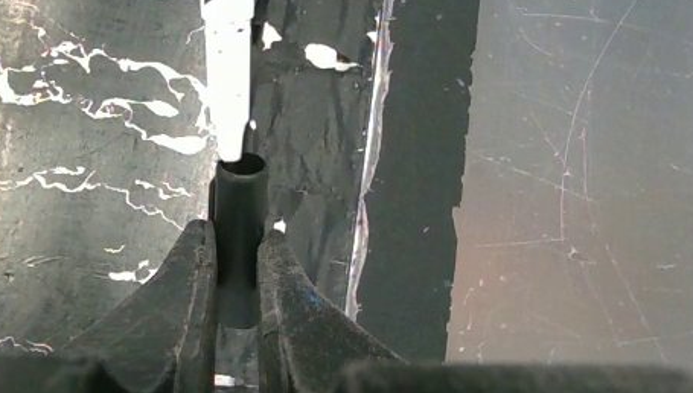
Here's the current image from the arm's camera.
Question: Given the cap at (238, 200) and the spot at pixel (151, 101), return the one closer to the camera.
(A) the cap at (238, 200) (B) the spot at pixel (151, 101)
Answer: A

Question: For this image, is the spot at pixel (338, 265) less than 400 mm away from the camera?
(A) Yes (B) No
Answer: A

Question: What is the depth value of the spot at pixel (93, 253)?
(A) 201 mm (B) 287 mm (C) 411 mm (D) 140 mm
Answer: B

Question: I want the one farther from the camera, the spot at pixel (78, 159) or the spot at pixel (425, 299).
(A) the spot at pixel (425, 299) (B) the spot at pixel (78, 159)
Answer: A

Question: Estimate the camera's range to the spot at pixel (576, 249).
(A) 1344 mm (B) 206 mm (C) 719 mm (D) 384 mm
Answer: D

Question: If I'm looking through this camera, how far away is the spot at pixel (43, 247)?
(A) 561 mm (B) 279 mm
Answer: B

